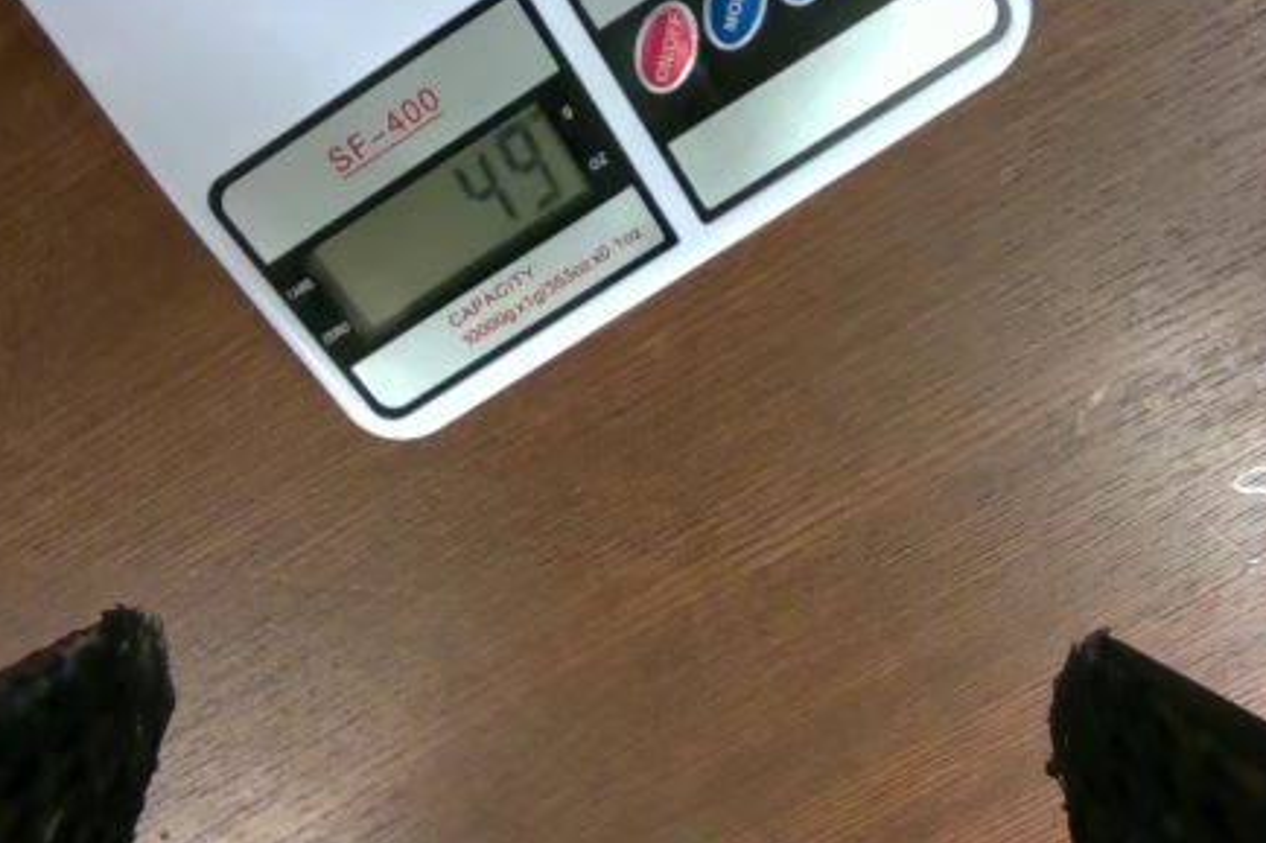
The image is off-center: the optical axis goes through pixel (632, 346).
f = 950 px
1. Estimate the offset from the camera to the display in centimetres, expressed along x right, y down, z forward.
(-2.5, -2.8, 17.5)
